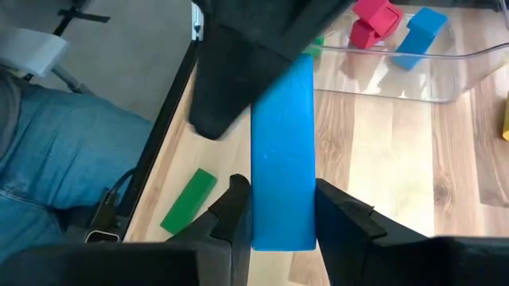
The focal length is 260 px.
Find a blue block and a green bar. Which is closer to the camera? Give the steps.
Blue block: pixel (283, 178), depth: about 9.8 cm
Green bar: pixel (186, 206), depth: about 27.9 cm
Depths: 9.8 < 27.9
Answer: blue block
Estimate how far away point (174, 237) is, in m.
0.062
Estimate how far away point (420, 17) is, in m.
0.288
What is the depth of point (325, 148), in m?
0.305
